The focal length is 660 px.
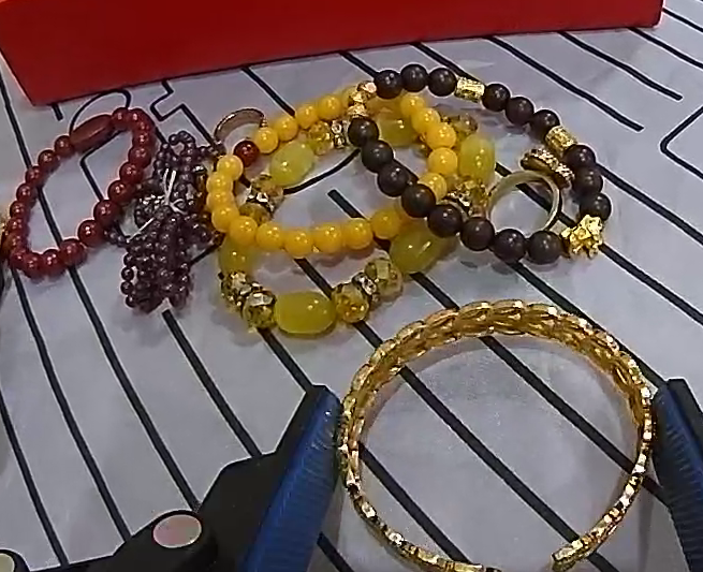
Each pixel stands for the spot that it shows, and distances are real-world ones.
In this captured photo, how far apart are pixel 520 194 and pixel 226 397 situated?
3.47 inches

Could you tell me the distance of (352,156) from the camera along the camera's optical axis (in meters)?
0.186

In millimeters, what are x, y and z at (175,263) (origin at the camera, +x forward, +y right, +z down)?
(172, -47, -5)

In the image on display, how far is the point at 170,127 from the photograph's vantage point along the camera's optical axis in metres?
0.213

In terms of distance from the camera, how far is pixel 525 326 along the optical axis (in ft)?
0.453

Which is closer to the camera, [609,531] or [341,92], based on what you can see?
[609,531]

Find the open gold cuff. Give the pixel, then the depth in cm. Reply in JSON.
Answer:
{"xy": [497, 438], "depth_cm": 13.1}

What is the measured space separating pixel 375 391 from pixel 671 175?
0.094m

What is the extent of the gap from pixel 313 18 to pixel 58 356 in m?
0.128

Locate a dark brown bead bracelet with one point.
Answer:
[483, 169]

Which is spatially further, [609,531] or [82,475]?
[82,475]

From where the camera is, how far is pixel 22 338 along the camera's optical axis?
7.00 inches

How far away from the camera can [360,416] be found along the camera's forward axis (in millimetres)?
135

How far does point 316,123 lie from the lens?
0.188 meters

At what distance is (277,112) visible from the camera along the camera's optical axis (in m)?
0.204

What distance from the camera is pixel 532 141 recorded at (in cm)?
17.3

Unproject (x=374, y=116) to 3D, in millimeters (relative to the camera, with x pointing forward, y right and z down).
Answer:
(174, 5, -45)

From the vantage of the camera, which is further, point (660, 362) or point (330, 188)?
point (330, 188)

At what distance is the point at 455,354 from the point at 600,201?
0.168 feet
